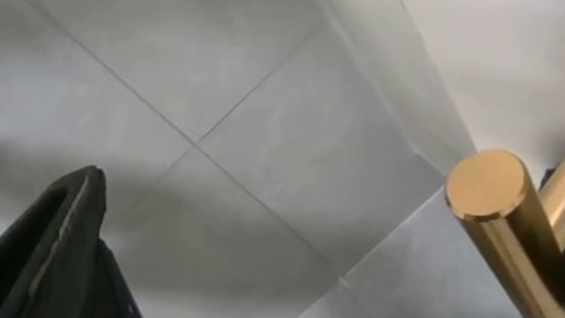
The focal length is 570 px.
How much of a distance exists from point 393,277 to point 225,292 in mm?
262

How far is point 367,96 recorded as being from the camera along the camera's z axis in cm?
78.2

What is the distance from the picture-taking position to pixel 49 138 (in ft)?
2.17

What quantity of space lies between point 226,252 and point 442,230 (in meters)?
0.33

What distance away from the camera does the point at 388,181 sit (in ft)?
2.78

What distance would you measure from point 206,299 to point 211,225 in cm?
15.1

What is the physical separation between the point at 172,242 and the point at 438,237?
15.57 inches

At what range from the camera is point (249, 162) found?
762mm

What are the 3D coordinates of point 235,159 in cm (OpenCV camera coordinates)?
(-6.3, 0.1, 75.3)

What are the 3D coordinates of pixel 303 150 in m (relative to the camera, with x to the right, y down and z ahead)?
(0.028, -0.011, 0.784)

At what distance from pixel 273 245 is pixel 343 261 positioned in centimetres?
13.0

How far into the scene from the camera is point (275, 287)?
34.83 inches

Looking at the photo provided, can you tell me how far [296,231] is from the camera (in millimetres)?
835

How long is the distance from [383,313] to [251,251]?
0.22 metres

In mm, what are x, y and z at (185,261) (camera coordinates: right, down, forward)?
(-141, 149, 809)

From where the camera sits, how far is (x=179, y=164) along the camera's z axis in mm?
726

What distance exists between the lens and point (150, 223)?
753mm

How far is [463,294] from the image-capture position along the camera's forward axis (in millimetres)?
784
